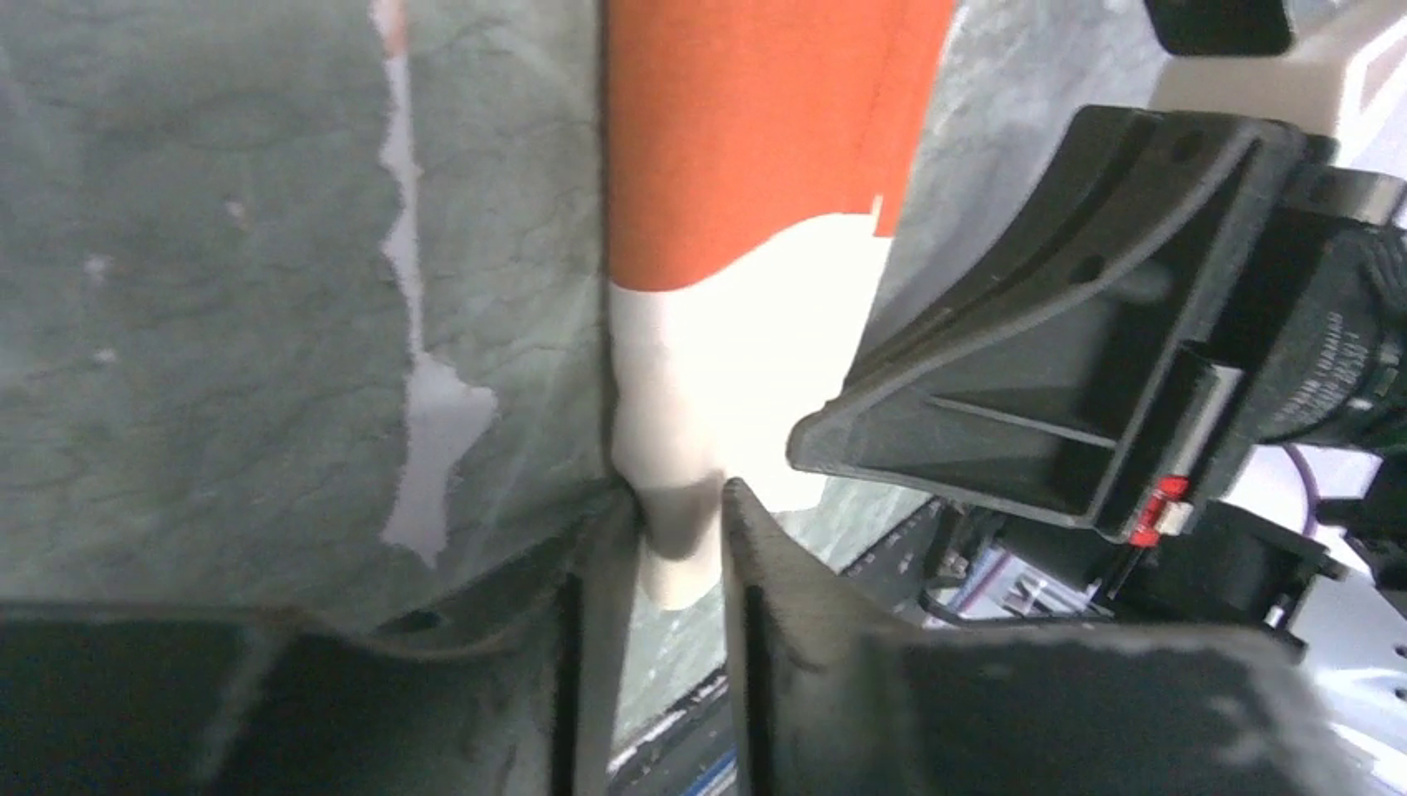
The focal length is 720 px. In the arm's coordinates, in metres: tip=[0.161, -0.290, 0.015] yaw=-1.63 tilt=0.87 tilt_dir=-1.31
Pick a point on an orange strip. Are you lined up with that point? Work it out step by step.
Orange strip: pixel (764, 90)
Spot straight below the gripper: (672, 486)
Gap right in the image ~ 0.010 m
Gap up in the image ~ 0.078 m
Image right, in the arm's axes = (cos(yaw), sin(yaw)) = (cos(-1.63), sin(-1.63)) = (-0.059, -0.998)
Image up, in the arm's axes = (-sin(yaw), cos(yaw)) = (0.998, -0.059)
Move = gap right * image right + gap up * image up = 0.010 * (-0.059, -0.998) + 0.078 * (0.998, -0.059) = (0.077, -0.015) m
Goal = tip + move = (0.161, -0.290) + (0.077, -0.015) = (0.238, -0.305) m
Distance to move = sqrt(0.077**2 + (-0.015)**2) = 0.078 m
Lined up (within 0.02 m)? 0.078 >= 0.02, so no
